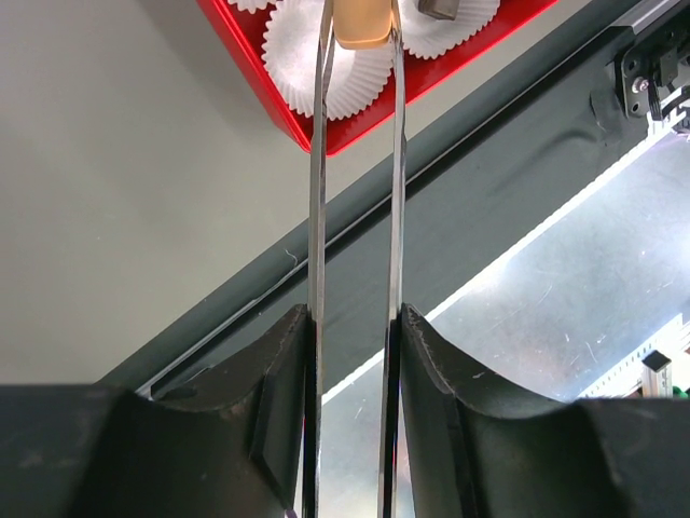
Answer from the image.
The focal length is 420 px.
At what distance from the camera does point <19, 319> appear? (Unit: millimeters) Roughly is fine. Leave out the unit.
257

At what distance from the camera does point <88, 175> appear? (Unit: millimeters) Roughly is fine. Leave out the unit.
234

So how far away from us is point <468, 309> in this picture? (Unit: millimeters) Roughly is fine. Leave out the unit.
419

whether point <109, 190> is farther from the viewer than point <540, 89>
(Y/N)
N.

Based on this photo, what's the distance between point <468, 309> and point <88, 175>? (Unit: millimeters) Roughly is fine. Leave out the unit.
337

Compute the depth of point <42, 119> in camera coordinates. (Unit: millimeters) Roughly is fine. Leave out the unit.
213

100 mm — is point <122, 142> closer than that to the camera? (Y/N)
N.

